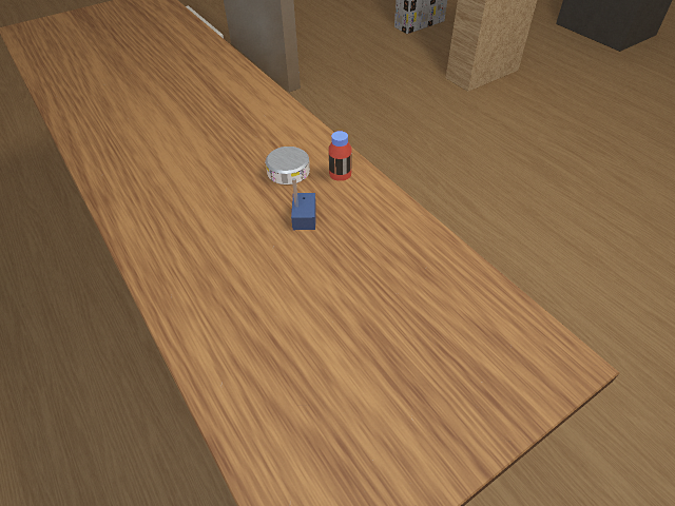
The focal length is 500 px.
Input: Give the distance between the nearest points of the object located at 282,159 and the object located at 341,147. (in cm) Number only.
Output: 4
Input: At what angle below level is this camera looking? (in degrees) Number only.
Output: 48
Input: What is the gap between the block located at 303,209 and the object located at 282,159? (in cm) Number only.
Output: 6
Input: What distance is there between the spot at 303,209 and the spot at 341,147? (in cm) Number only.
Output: 14
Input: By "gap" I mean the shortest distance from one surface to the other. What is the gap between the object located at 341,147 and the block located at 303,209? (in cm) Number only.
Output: 8
